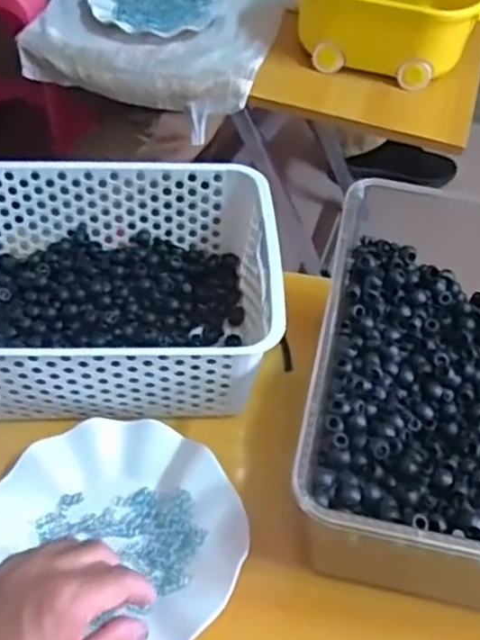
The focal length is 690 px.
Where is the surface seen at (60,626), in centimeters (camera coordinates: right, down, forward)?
(-9.3, 16.0, 35.2)

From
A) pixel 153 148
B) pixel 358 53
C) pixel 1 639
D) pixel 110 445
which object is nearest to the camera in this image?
pixel 1 639

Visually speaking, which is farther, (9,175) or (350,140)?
(350,140)

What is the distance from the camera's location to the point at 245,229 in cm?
63.8

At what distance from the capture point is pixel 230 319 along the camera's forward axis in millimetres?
634

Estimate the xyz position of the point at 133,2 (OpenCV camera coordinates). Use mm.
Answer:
(-145, -432, 974)

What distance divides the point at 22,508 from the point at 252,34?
28.84 inches

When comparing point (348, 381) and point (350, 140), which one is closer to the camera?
point (348, 381)

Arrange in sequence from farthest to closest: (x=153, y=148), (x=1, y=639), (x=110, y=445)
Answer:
(x=153, y=148), (x=110, y=445), (x=1, y=639)

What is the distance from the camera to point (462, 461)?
1.553 ft

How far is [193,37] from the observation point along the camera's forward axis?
93.4 cm

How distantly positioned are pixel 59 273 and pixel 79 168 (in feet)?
0.31

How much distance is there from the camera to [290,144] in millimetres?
1546

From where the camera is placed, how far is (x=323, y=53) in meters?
0.91

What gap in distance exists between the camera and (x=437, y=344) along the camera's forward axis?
0.56 m

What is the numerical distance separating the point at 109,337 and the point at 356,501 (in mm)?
265

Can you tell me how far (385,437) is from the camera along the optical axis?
0.48 m

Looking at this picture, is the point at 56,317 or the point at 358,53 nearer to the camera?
the point at 56,317

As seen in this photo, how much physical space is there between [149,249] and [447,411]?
30.6 cm

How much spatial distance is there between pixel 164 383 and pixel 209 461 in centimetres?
6.9

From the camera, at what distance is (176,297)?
2.063 ft

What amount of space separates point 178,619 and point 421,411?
0.749 ft

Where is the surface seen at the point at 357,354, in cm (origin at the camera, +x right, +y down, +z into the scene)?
(9.0, 2.6, 52.7)
